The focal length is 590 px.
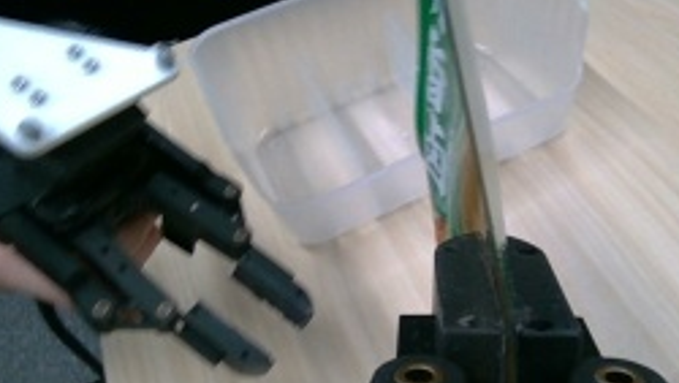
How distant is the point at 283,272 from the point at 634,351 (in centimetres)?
19.4

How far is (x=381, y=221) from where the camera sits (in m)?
0.399

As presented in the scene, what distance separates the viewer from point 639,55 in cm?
45.7

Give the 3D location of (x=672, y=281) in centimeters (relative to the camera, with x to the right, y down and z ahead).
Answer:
(19.6, 5.2, 32.1)

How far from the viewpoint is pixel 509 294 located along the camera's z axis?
0.078 meters

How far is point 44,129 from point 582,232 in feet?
0.963

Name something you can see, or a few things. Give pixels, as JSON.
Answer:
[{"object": "clear plastic box", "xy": [395, 85]}]

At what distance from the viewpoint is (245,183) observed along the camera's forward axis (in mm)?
449

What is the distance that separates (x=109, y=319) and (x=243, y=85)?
0.243m

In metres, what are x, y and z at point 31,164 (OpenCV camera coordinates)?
(-0.115, -0.010, 0.244)

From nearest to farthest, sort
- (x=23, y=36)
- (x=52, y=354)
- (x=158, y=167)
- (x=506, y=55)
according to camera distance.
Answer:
(x=23, y=36) → (x=158, y=167) → (x=506, y=55) → (x=52, y=354)

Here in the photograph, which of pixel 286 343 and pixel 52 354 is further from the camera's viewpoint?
pixel 52 354

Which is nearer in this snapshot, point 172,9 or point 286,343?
point 286,343

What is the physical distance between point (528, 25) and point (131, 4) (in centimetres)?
76.5

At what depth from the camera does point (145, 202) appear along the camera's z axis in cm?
27.2

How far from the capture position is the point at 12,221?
242 mm

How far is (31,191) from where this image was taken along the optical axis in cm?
24.4

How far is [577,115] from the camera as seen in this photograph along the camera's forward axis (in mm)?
427
